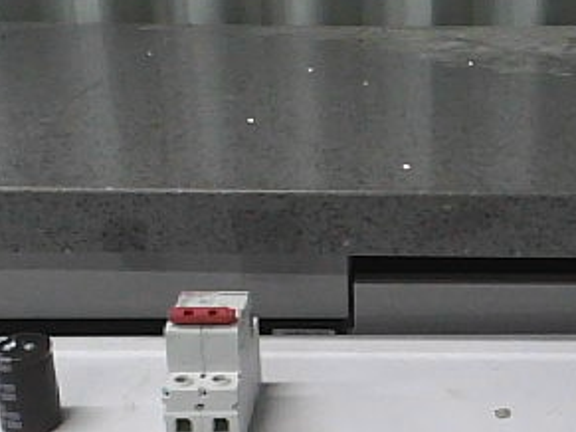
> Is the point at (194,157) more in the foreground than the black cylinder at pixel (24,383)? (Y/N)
N
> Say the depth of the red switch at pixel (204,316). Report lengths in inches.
Approximately 18.4 inches
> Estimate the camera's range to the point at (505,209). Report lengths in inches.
Approximately 21.2 inches
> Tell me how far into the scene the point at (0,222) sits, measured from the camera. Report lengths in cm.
Approximately 57.7 centimetres
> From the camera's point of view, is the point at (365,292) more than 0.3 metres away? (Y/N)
Y
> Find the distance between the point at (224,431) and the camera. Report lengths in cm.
Approximately 46.5 centimetres
